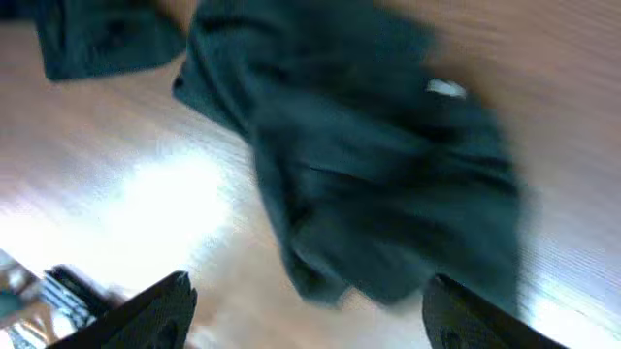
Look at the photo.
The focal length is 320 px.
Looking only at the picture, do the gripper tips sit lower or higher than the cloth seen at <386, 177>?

Lower

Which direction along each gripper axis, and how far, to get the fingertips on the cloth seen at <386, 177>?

Right: 6.1cm, down: 3.5cm, forward: 15.4cm

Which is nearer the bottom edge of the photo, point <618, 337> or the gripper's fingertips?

Point <618, 337>

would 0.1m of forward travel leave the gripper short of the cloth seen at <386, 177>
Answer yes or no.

Yes

